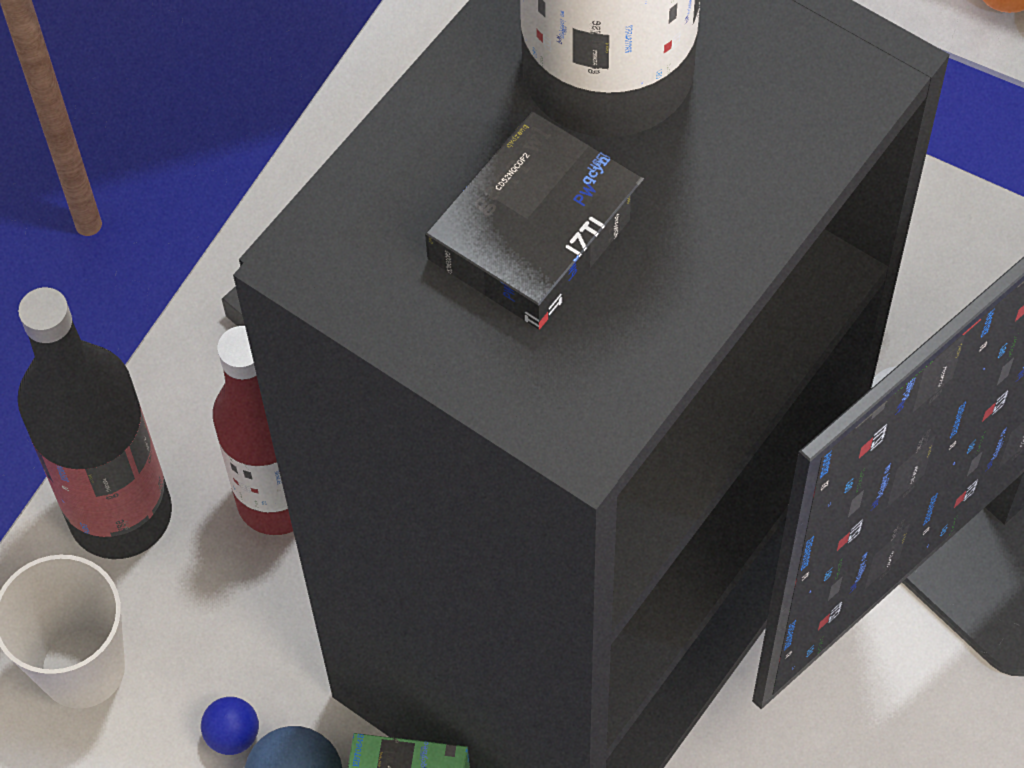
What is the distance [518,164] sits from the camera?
1.228 meters

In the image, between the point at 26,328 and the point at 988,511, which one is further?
the point at 988,511

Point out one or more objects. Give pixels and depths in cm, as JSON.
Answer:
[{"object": "box", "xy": [535, 219], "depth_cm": 121.3}, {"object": "bottle", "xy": [90, 435], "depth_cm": 163.9}]

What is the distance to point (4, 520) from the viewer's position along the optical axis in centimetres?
250.3

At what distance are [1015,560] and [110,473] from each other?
63.5cm

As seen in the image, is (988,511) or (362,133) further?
(988,511)

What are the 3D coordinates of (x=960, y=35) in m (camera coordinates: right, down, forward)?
(0.488, -0.379, 2.738)

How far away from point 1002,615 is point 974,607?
0.066ft

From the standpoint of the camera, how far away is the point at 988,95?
271.3 cm

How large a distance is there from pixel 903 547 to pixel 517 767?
0.280 metres

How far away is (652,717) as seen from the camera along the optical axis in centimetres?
172.5

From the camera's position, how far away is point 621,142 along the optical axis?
126.3 cm

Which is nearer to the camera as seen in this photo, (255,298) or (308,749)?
(255,298)

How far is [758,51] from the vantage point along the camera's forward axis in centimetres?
128.6

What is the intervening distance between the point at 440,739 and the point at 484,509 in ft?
1.418

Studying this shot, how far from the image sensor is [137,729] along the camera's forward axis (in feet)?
5.730

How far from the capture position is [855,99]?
4.172 ft

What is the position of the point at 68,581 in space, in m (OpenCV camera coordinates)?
(-0.303, 0.135, 1.721)
